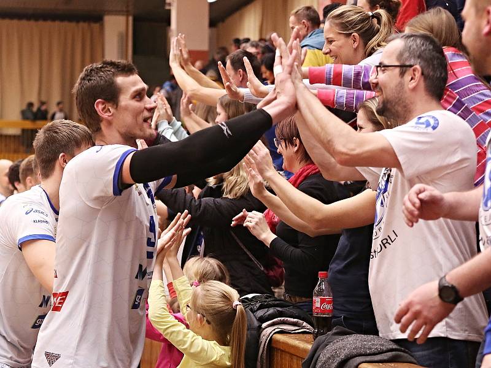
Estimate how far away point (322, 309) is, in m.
5.918
